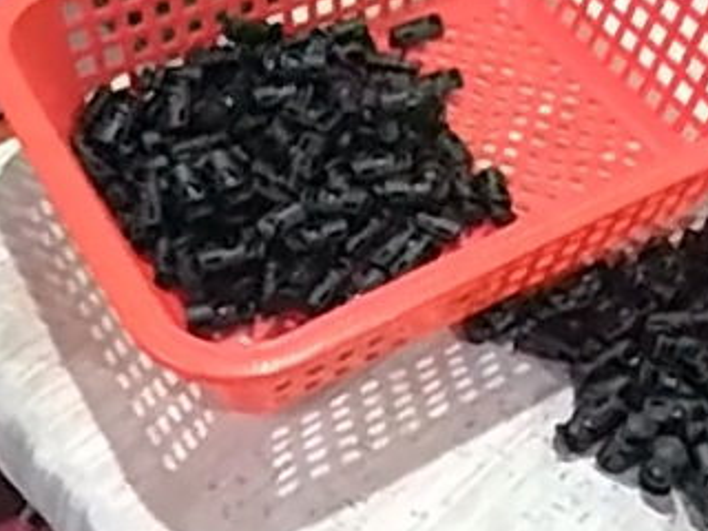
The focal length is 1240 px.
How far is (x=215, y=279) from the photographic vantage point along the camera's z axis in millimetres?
493

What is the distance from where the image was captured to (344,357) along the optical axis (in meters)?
0.468

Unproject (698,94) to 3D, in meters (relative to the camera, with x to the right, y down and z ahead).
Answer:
(0.152, -0.076, 0.543)

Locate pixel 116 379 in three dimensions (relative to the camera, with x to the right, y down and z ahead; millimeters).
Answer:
(-92, 44, 486)

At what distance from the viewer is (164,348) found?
1.354ft

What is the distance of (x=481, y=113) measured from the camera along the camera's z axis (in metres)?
0.571

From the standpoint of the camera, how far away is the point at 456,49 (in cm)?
59.5

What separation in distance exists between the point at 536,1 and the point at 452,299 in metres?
0.196

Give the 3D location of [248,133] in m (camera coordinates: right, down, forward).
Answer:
(-0.045, -0.056, 0.530)

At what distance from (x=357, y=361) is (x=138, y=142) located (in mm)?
137

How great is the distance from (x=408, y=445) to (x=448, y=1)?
0.242 meters

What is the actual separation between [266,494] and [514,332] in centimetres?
11.8

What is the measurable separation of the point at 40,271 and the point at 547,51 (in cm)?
26.2

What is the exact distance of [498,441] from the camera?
0.477 m

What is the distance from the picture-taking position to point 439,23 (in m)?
0.604

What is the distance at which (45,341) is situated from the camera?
496 mm

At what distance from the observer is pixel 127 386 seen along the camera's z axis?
1.589ft

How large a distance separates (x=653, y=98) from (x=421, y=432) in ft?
0.653
